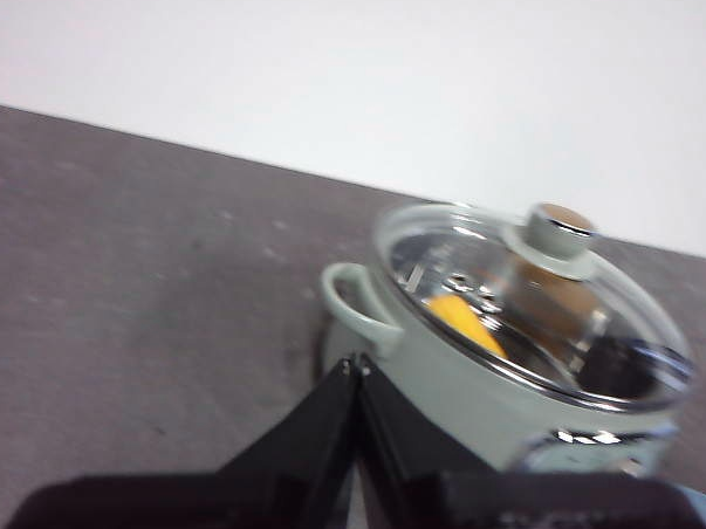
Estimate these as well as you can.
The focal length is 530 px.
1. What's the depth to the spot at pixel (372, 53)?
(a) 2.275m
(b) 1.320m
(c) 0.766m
c
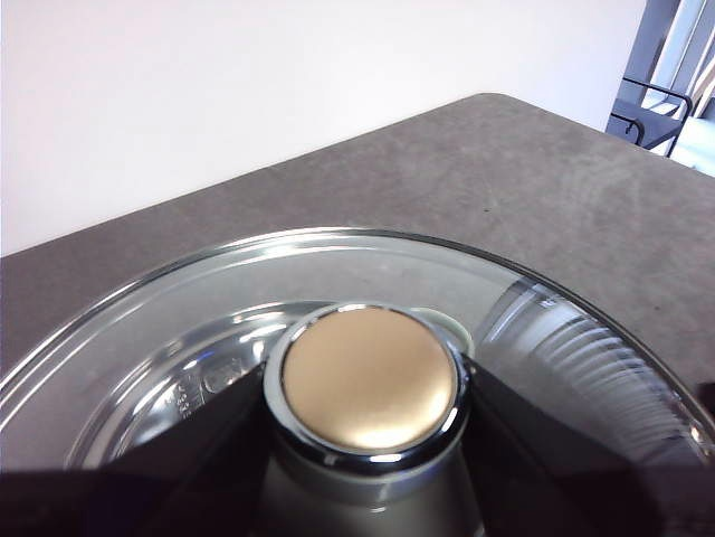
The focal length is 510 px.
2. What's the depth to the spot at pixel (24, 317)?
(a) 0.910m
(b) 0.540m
b
